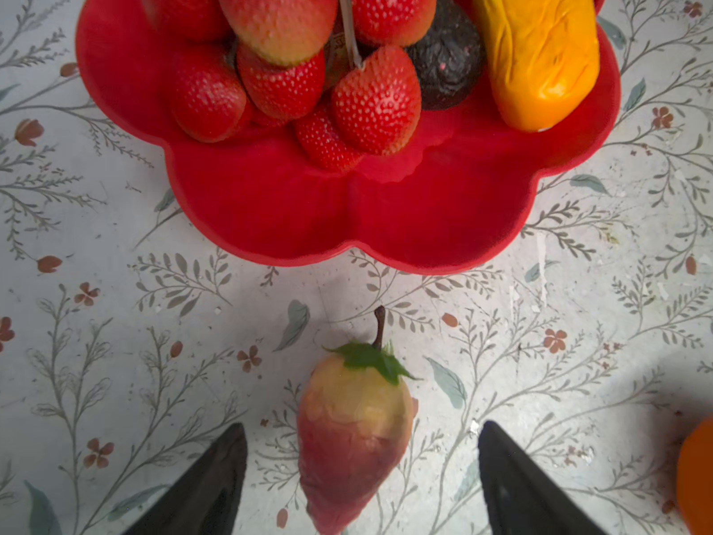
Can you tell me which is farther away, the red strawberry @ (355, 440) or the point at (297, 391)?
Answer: point at (297, 391)
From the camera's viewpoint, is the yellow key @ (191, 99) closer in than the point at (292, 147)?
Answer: no yellow key in view
